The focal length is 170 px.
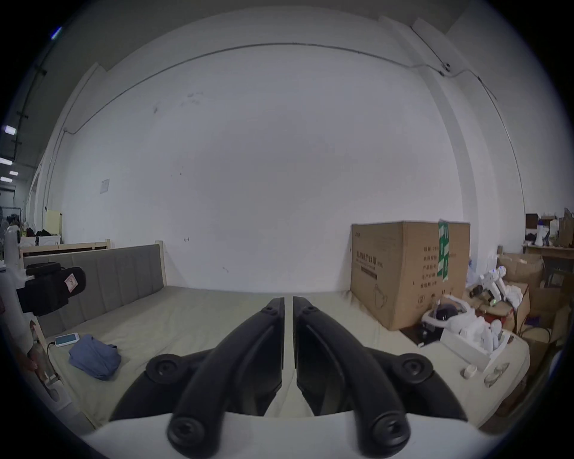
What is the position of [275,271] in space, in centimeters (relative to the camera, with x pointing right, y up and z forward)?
(-8.3, -29.6, 118.6)

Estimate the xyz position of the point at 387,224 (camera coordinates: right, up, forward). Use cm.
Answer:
(46.6, 2.5, 69.4)

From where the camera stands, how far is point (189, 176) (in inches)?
46.98

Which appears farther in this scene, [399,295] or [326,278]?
[326,278]

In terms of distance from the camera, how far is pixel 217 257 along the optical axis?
1.189 metres

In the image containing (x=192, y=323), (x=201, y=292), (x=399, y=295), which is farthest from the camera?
(x=201, y=292)

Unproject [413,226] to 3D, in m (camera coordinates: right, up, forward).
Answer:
(0.521, 0.014, 0.570)

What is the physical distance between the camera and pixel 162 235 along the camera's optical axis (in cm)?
119.2

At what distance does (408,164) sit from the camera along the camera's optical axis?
1177 millimetres

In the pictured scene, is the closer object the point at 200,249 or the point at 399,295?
the point at 399,295

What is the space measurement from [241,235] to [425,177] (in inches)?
66.27

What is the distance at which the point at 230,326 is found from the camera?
0.686 metres

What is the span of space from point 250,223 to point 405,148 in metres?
1.503

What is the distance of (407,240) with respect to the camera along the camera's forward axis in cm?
57.2

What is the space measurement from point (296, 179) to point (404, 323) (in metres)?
1.101

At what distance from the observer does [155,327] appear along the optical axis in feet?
1.807

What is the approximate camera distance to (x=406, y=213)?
1.171 m

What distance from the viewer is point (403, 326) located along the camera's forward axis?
1.866 feet

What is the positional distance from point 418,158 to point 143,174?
8.600ft

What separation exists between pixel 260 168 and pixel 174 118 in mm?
1125

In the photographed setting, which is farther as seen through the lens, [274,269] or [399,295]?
[274,269]

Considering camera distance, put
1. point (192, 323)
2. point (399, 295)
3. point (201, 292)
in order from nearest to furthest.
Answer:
point (399, 295), point (192, 323), point (201, 292)

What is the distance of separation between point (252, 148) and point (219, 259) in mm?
876
